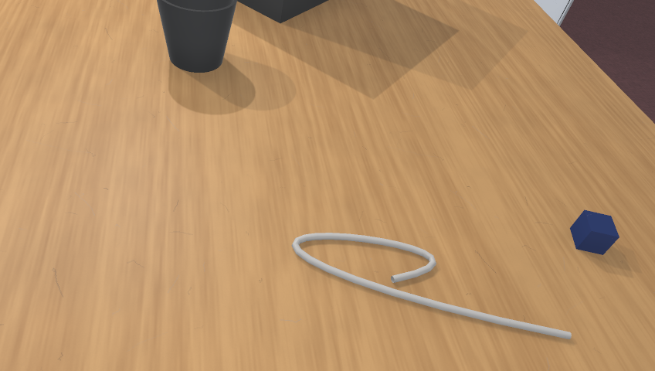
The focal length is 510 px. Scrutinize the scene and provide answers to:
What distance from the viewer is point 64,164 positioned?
435 millimetres

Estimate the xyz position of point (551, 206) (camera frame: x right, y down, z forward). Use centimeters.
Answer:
(22.7, 2.1, 51.6)

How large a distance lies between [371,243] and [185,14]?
29.0 cm

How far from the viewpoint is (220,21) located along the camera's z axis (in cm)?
52.3

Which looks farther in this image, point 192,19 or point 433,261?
point 192,19

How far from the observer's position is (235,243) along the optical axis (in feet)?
1.343

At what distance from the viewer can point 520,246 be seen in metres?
0.467

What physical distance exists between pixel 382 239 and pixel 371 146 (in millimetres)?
129

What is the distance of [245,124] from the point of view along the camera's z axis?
0.517m

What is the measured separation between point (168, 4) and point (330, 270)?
308mm

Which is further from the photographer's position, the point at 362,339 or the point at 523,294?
the point at 523,294

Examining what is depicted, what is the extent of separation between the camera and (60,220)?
15.50 inches

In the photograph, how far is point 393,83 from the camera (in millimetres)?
625

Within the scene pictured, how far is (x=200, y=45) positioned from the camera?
1.758 feet

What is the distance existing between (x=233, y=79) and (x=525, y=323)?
38.3 centimetres

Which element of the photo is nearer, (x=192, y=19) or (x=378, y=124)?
(x=192, y=19)

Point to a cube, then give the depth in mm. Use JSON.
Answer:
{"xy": [594, 232], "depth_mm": 461}

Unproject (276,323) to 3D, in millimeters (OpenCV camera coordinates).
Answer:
(-37, 99, 366)
